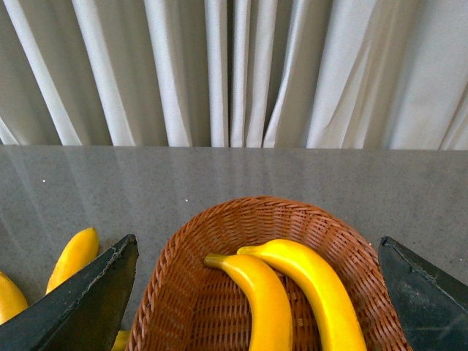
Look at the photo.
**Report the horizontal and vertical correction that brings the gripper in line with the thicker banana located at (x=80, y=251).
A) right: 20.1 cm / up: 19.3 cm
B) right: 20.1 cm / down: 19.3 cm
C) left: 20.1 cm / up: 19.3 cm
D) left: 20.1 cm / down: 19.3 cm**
D

